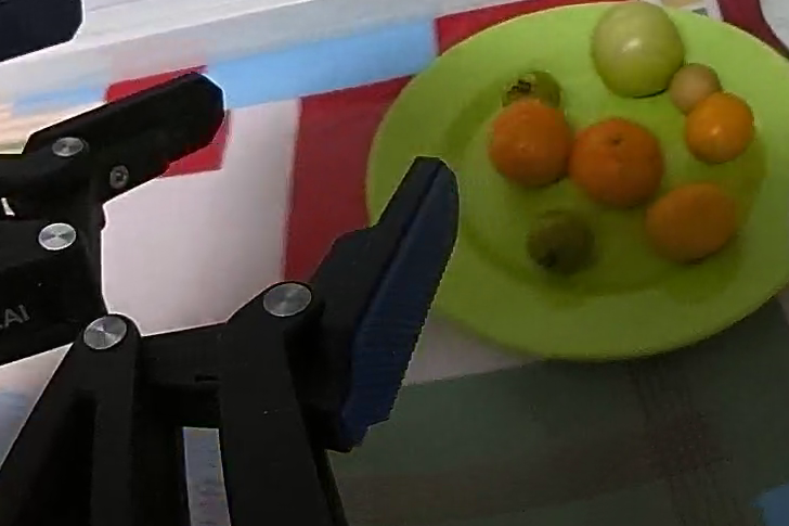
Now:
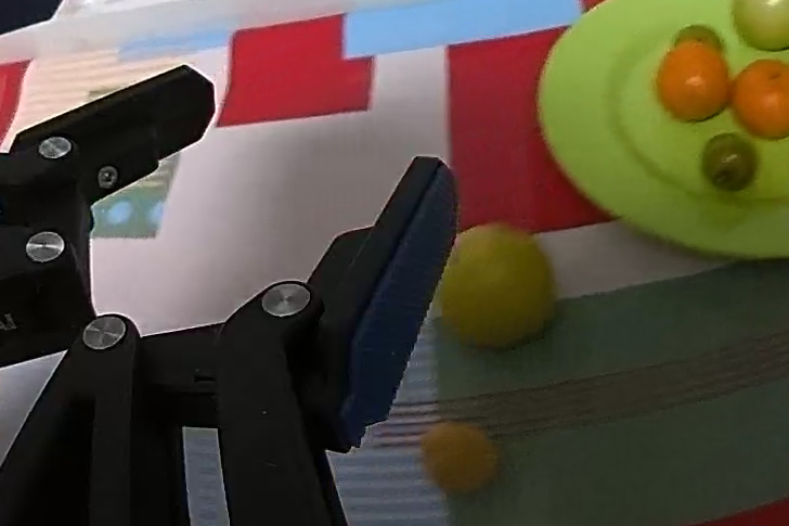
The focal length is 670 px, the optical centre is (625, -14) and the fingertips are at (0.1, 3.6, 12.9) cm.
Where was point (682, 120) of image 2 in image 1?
[518, 187]
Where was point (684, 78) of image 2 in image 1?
[514, 141]
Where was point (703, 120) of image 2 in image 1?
[541, 188]
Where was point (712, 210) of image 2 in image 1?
[538, 298]
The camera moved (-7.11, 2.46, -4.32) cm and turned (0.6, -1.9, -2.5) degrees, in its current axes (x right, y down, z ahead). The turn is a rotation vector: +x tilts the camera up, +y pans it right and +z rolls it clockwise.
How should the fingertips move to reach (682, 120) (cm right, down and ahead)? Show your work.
Match in image 1: (518, 187)
Lens distortion: small
Without the rotation = (518, 187) rotated by (-0.6, 1.9, 2.5) degrees = (532, 189)
Disparity in x = 532 − 682 = -150 px
Pixels from centre = 532 − 625 = -93 px
Depth = (focal length × move right − pixels from centre × move ahead) / disparity = (670 × (-7.11) − (-93) × (-4.32)) / (-150) = (-4763.7 − 401.76) / (-150) = -5165.46 / (-150) = 34.4 cm
Right of the camera = (x − centre x) × depth / focal length = (682 − 625) × 34.4 / 670 = 2.9 cm
Down from the camera = (y − centre y) × depth / focal length = (120 − (-14)) × 34.4 / 670 = 6.9 cm
Offset = (right, down, depth) − fingertips = (2.9, 6.9, 34.4) − (0.1, 3.6, 12.9) = (2.8, 3.3, 21.5) cm
Would the fingertips close on that exact spot? no
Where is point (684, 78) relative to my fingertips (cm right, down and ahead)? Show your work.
Match in image 1: (514, 141)
Lens distortion: small
Without the rotation = (514, 141) rotated by (-0.6, 1.9, 2.5) degrees = (530, 143)
Disparity in x = 530 − 684 = -154 px
Pixels from centre = 530 − 625 = -95 px
Depth = (focal length × move right − pixels from centre × move ahead) / disparity = (670 × (-7.11) − (-95) × (-4.32)) / (-154) = (-4763.7 − 410.4) / (-154) = -5174.1 / (-154) = 33.6 cm
Right of the camera = (x − centre x) × depth / focal length = (684 − 625) × 33.6 / 670 = 3.0 cm
Down from the camera = (y − centre y) × depth / focal length = (78 − (-14)) × 33.6 / 670 = 4.6 cm
Offset = (right, down, depth) − fingertips = (3.0, 4.6, 33.6) − (0.1, 3.6, 12.9) = (2.9, 1.0, 20.7) cm
Would the fingertips close on that exact spot? no
